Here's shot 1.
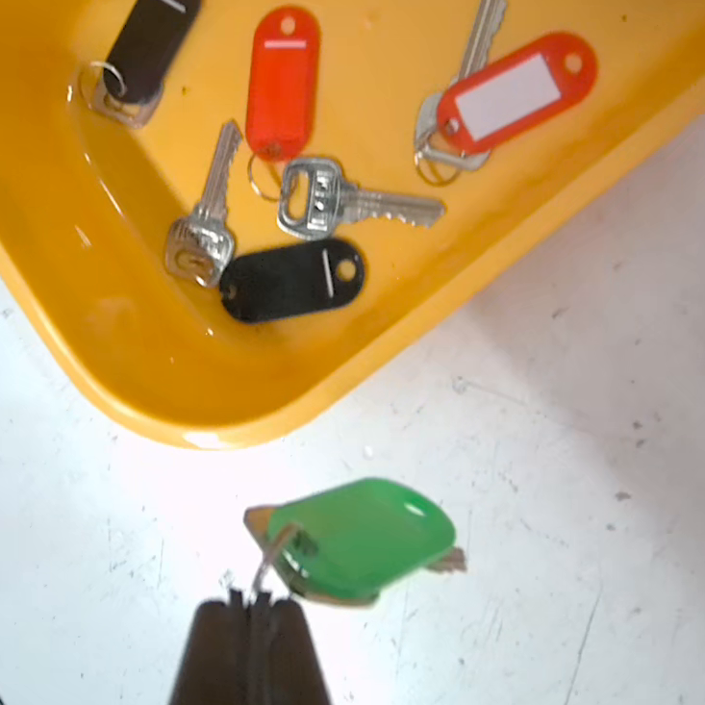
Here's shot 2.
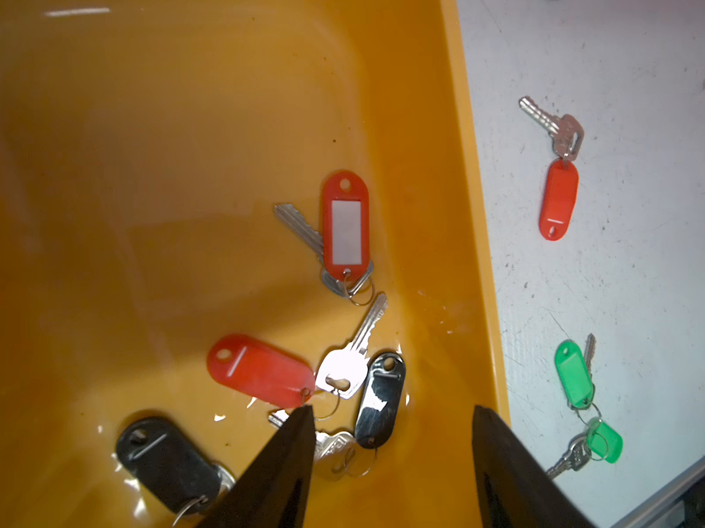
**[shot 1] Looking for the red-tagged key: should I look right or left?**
right

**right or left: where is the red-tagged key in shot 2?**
left

